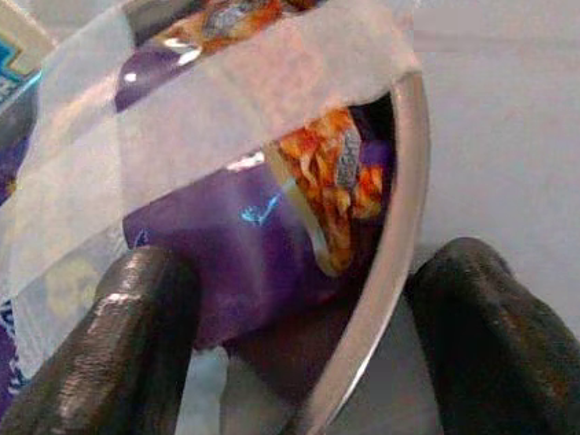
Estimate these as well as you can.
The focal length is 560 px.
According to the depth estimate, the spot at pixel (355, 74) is 11 cm from the camera.
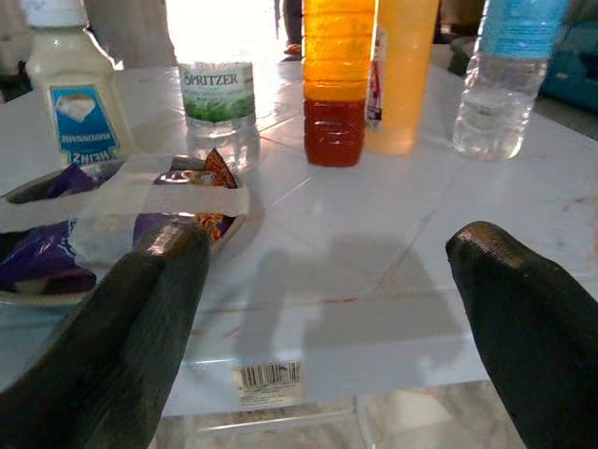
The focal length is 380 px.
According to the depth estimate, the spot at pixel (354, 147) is 33 cm from the camera.
